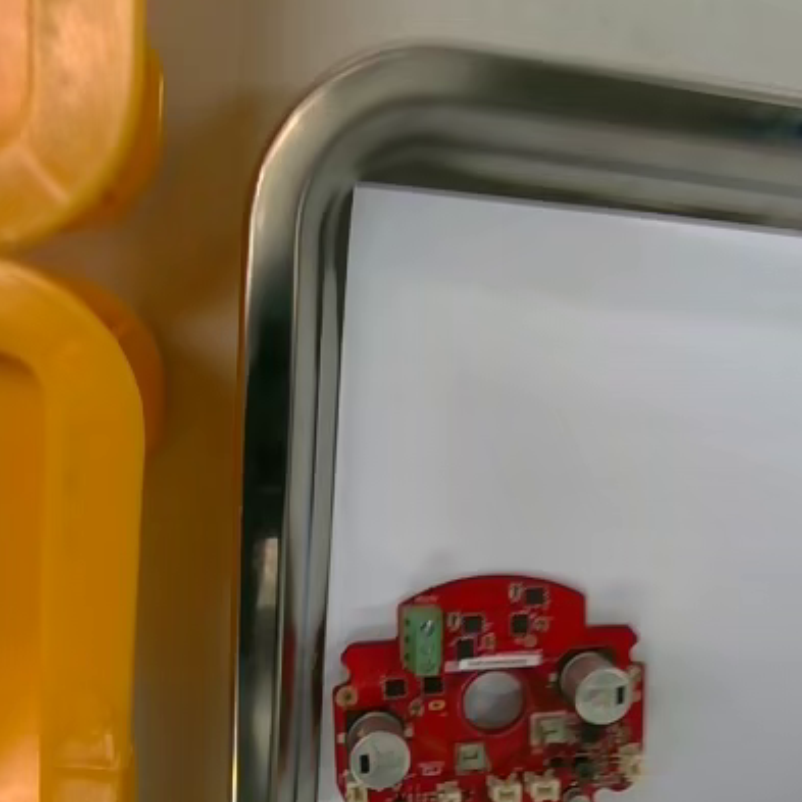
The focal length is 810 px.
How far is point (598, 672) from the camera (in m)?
0.218
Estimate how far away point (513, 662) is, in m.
0.228
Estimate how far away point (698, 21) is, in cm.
19.2
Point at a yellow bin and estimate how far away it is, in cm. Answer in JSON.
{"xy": [47, 423], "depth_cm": 13.3}
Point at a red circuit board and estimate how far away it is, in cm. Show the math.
Position in the image: (460, 772)
Endpoints: (335, 724), (641, 724)
Size in pixels = 641 - 335 = 306 px
Physical size ~ 9.1 cm
Depth = focal length * physical size / size in pixels = 810 * 9.1 / 306 = 24.1 cm
